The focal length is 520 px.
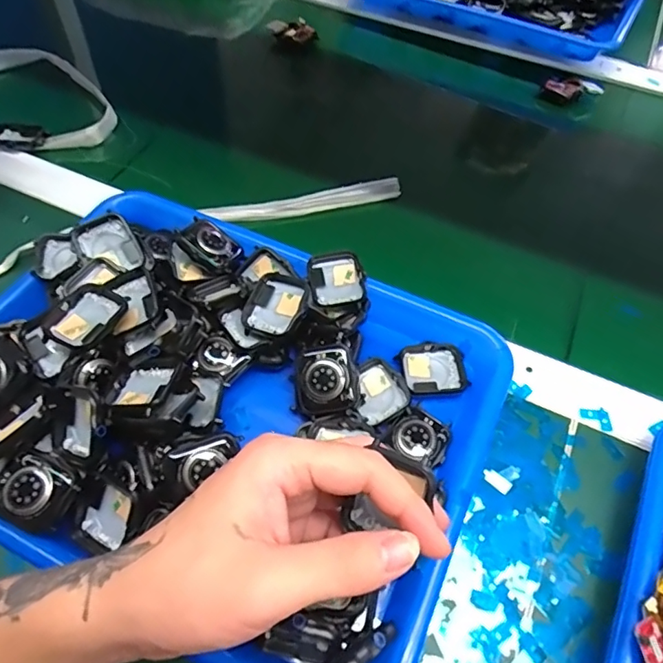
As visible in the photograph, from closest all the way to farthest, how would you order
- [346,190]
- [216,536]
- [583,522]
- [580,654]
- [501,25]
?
[216,536], [580,654], [583,522], [346,190], [501,25]

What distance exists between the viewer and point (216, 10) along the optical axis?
0.76 meters

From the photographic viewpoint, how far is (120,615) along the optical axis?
18.2cm

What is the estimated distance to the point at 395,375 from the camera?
0.34 meters

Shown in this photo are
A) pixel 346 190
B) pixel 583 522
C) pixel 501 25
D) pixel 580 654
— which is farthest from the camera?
pixel 501 25

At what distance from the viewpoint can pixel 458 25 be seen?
0.60m

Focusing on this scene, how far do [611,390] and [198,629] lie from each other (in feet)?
1.01

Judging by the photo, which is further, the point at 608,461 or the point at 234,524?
the point at 608,461

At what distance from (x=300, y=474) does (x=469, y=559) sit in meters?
0.15

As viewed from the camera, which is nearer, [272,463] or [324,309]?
[272,463]

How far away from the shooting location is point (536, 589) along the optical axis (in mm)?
293

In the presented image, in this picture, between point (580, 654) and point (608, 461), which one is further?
point (608, 461)

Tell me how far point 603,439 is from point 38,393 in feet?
1.17

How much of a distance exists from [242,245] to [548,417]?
249 millimetres

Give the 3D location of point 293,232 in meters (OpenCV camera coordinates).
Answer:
(-0.035, -0.090, 0.470)

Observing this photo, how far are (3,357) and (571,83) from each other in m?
0.58

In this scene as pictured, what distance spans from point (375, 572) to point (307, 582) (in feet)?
0.08

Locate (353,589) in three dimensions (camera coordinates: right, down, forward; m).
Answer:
(0.008, 0.092, 0.185)

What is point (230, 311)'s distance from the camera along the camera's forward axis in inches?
13.43

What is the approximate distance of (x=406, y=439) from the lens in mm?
324

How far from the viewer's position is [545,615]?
0.29 meters

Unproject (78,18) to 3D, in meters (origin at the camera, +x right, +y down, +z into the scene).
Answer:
(-0.417, -0.515, 0.853)

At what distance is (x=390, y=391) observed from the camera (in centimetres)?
34.5
